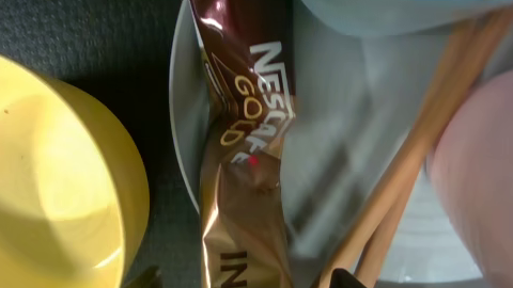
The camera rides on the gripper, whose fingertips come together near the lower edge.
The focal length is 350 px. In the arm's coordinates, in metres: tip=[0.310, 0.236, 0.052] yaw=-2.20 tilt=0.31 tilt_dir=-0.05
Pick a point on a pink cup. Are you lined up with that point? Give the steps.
Pink cup: at (508, 158)
Spot straight below the gripper: (246, 265)
Offset right in the image ≈ 0.056 m
Offset up in the image ≈ 0.039 m
Image right, in the arm's axes = (cos(yaw), sin(yaw)) = (cos(-2.20), sin(-2.20)) = (-0.589, -0.808)
Image up, in the arm's axes = (-sin(yaw), cos(yaw)) = (0.808, -0.589)
Move = offset right × image right + offset up × image up = 0.056 × (-0.589, -0.808) + 0.039 × (0.808, -0.589) = (-0.001, -0.068) m
New position = tip + move = (0.310, 0.236) + (-0.001, -0.068) = (0.309, 0.168) m
Length of the move = √((-0.001)² + (-0.068)²) = 0.068 m
Lined up (within 0.02 m)? 0.068 ≥ 0.02, so no
